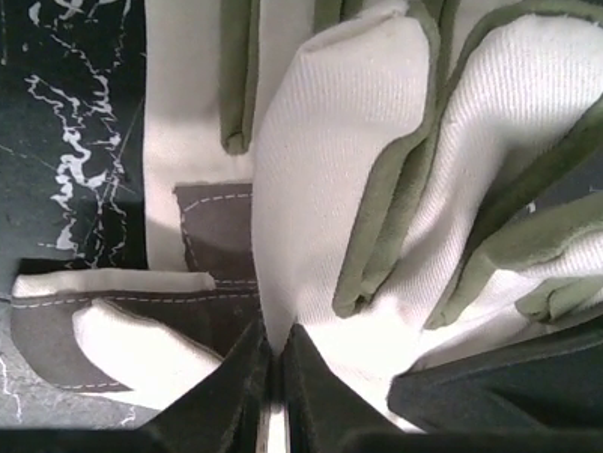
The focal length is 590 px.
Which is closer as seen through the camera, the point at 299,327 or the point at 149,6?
the point at 299,327

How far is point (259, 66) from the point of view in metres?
0.197

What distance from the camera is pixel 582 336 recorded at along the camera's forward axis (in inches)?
6.37

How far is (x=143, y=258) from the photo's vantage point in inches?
8.24

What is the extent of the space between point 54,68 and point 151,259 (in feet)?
0.225

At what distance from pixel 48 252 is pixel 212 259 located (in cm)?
5.5

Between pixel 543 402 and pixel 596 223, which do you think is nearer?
pixel 596 223

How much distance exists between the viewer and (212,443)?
7.2cm

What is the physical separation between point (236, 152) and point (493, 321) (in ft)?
0.326

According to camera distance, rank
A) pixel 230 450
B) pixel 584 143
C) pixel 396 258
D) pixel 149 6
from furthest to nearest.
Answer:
pixel 149 6 → pixel 396 258 → pixel 584 143 → pixel 230 450

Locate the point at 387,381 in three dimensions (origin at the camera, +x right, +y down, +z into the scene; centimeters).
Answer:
(2.8, 5.1, 19.4)

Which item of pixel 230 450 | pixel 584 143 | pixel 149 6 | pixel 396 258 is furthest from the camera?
pixel 149 6

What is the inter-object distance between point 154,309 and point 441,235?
4.06 inches

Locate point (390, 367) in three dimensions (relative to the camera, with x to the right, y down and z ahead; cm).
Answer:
(2.8, 4.5, 18.8)

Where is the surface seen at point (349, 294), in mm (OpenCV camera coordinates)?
(13, 18, 157)

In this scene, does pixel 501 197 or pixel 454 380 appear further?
pixel 454 380

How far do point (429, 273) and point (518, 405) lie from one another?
57 mm

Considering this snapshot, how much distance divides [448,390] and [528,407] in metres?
0.024

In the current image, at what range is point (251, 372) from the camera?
0.105 m

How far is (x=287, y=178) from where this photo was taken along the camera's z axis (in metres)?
0.137

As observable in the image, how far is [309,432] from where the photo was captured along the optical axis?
0.254 feet

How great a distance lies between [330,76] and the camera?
127mm

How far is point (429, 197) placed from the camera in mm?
146
